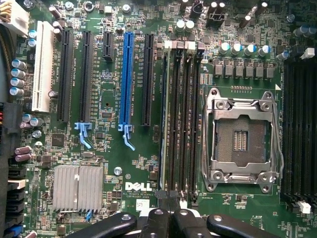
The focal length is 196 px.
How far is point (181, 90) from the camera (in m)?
0.20
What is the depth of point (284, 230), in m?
0.20
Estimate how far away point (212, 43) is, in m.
0.20
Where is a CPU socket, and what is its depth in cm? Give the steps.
Position in the image: (241, 139)
Endpoints: (241, 182), (243, 98)
Apparent size = √((243 − 241)² + (182 − 98)²) = 84 px
True size ≈ 8.4 cm
Depth = focal length × true size ÷ apparent size = 196 × 8.4 ÷ 84 = 19.6 cm
